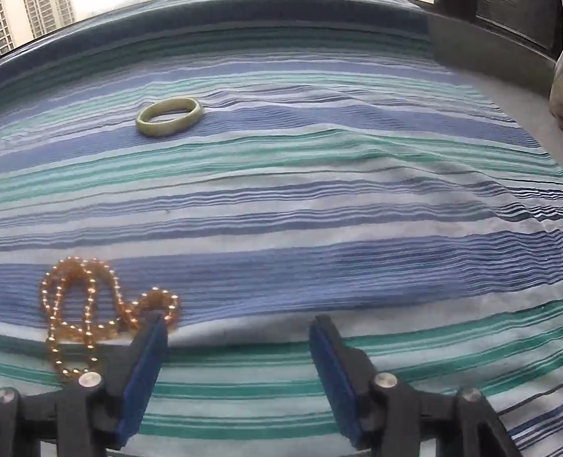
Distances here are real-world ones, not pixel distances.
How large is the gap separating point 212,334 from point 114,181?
0.171 meters

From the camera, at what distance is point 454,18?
0.529 m

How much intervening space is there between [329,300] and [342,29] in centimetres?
59.6

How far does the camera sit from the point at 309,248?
0.603 ft

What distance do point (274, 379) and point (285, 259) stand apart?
0.070 m

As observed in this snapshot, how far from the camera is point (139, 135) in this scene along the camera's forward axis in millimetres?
295

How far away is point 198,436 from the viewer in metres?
0.110

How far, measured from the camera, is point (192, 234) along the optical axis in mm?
192

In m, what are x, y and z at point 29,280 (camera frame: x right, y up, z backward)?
(-0.174, -0.036, -0.161)

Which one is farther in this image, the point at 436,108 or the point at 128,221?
the point at 436,108

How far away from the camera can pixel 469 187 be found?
0.750ft

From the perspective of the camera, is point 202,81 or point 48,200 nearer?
point 48,200

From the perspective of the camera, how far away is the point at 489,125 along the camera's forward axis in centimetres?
32.2

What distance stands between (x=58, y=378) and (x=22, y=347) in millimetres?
39

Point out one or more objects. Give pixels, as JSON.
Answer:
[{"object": "necklace", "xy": [91, 316]}]

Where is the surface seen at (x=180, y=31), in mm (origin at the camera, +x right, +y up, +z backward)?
(-191, 406, -514)

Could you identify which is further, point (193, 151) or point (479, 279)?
point (193, 151)

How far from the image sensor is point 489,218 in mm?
203
